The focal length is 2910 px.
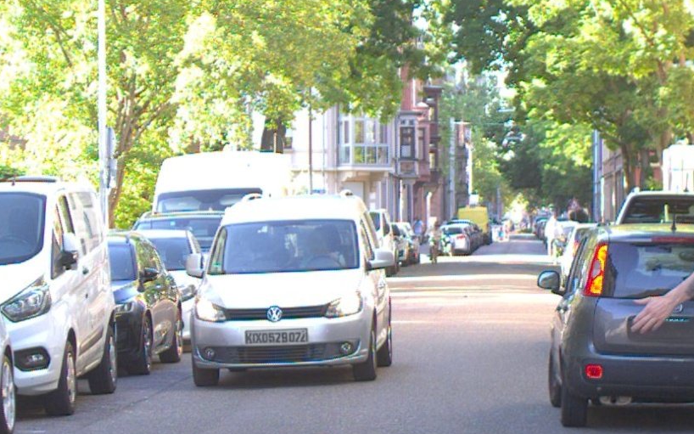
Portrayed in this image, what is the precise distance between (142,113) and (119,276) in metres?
38.8

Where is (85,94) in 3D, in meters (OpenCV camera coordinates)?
(-5.91, -2.74, 65.59)

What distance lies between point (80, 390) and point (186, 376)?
5328mm

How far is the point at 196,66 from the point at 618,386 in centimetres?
4077

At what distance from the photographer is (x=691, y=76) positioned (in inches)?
2579

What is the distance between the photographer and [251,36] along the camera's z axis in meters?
59.5

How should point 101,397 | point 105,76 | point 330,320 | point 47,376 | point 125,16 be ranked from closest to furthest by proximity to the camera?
point 47,376
point 101,397
point 330,320
point 125,16
point 105,76

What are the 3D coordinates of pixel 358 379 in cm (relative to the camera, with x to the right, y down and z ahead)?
(11, 152, 2751)

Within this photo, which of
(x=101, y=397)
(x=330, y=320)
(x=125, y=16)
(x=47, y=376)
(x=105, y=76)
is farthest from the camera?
(x=105, y=76)

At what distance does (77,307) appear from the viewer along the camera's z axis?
2372 centimetres

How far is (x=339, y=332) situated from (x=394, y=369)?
36.0 inches

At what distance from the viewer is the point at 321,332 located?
27404 millimetres

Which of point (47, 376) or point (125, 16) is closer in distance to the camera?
point (47, 376)

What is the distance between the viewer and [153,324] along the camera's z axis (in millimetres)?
29573

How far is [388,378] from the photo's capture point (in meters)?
27.9

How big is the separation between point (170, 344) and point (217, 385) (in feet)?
7.92

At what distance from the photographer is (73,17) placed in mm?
62365

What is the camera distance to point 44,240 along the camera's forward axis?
24087 millimetres

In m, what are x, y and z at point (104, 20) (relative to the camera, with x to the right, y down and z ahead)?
(-5.11, -4.11, 61.29)

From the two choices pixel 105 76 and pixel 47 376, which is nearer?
pixel 47 376

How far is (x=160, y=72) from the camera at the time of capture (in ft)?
205

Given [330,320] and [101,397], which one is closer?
[101,397]

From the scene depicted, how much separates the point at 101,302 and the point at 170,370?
548 cm
